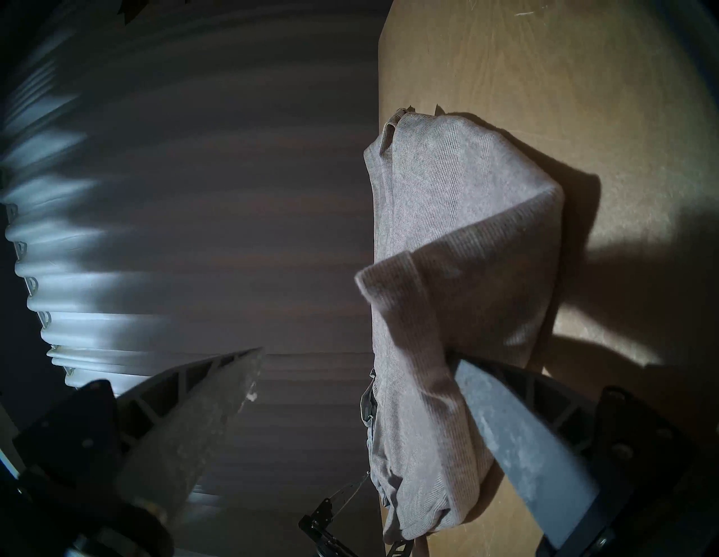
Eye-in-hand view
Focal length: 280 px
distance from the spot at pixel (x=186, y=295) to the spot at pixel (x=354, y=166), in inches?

roughly 37.1 inches

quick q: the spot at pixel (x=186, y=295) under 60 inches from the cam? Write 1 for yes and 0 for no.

1

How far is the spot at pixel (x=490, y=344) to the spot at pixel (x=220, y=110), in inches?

roughly 45.3 inches

